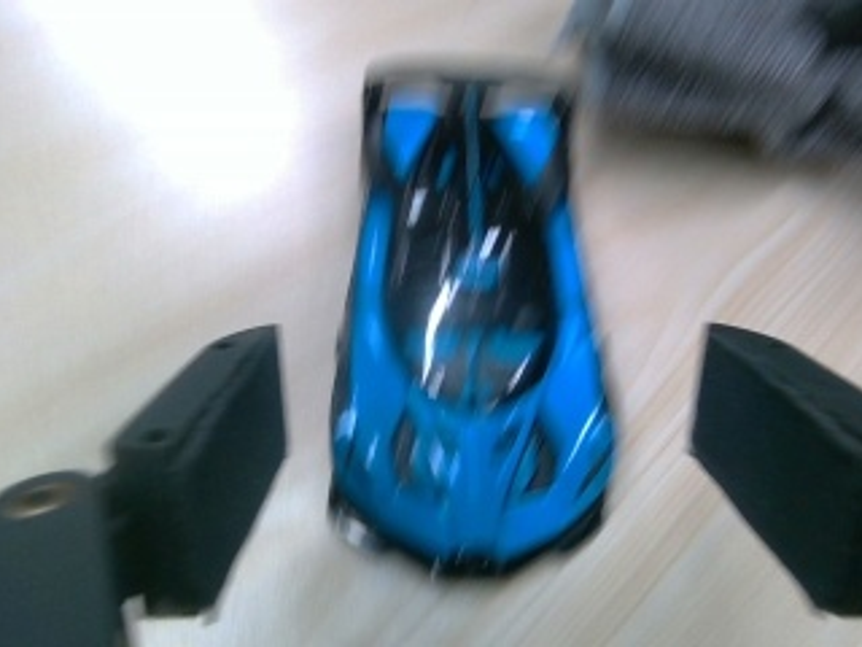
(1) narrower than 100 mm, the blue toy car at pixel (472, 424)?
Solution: yes
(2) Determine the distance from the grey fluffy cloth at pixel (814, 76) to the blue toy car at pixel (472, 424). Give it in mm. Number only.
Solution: 170
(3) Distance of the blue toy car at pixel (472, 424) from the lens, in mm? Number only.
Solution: 134
